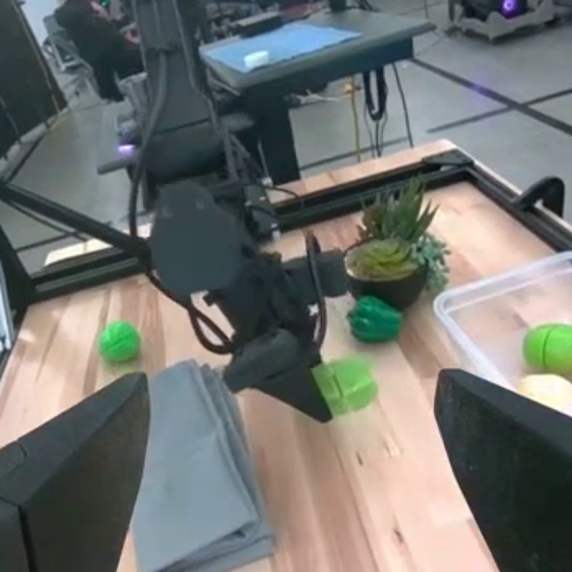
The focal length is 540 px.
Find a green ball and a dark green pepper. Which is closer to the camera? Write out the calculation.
Green ball: at (554, 342), depth: about 47.2 cm
Dark green pepper: at (375, 319), depth: about 56.9 cm
Depths: 47.2 < 56.9
Closer: green ball
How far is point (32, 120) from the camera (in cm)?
512.1
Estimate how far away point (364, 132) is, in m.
3.29
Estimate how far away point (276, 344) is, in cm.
38.3
